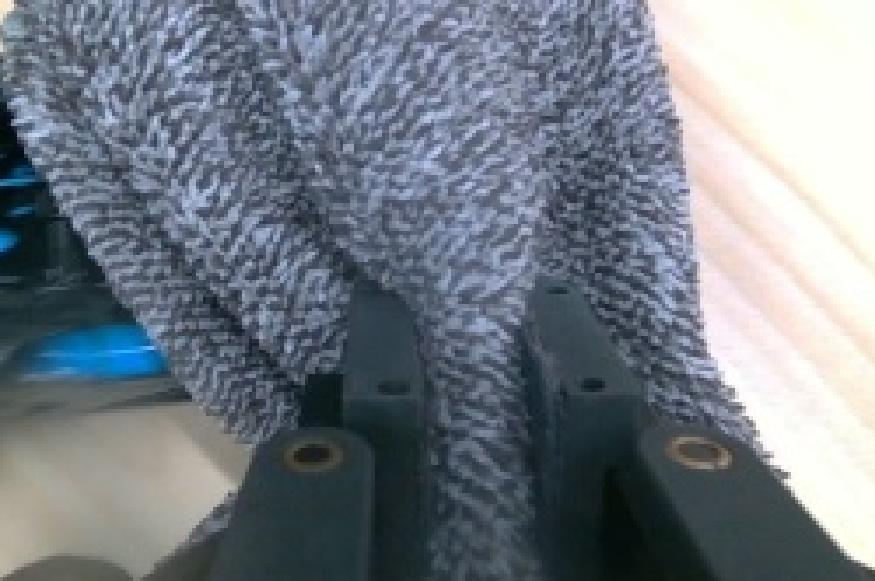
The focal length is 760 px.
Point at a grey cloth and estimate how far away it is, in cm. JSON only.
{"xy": [337, 89], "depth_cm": 9.1}
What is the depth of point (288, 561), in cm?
5.6
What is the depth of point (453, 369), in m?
0.09
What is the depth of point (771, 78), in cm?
16.6
